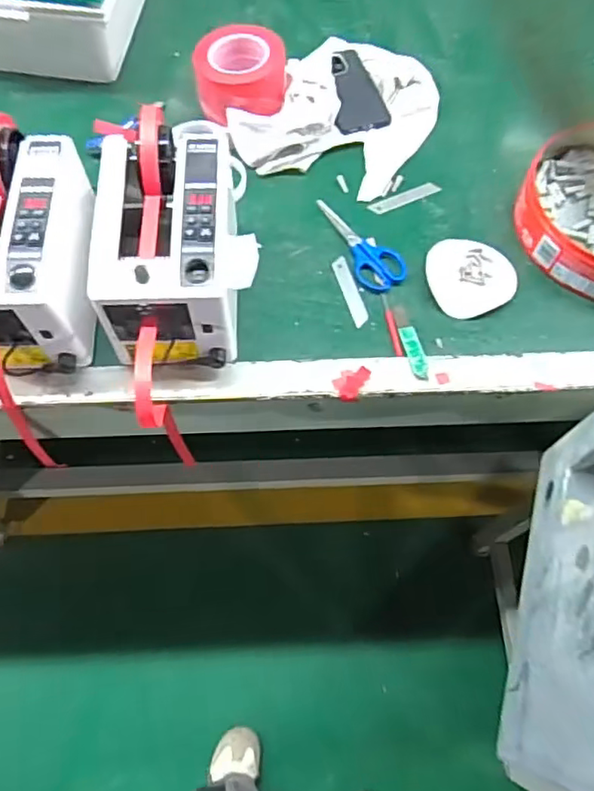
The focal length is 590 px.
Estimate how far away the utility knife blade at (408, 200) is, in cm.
80.1
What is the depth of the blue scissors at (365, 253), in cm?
76.8
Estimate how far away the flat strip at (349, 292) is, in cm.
74.6
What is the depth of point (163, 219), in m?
0.606
